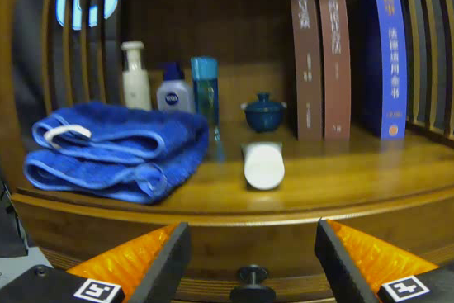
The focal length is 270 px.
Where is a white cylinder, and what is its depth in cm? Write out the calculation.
Pixel: (263, 158)
Opposite edges: (243, 165), (284, 165)
Size in pixels = 284 − 243 = 41 px
True size ≈ 3.5 cm
Distance = focal length × true size / size in pixels = 270 × 3.5 / 41 = 23.0 cm
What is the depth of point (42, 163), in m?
0.204
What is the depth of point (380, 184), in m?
0.223
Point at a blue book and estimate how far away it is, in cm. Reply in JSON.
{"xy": [376, 24], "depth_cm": 33.2}
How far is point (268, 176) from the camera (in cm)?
23.0
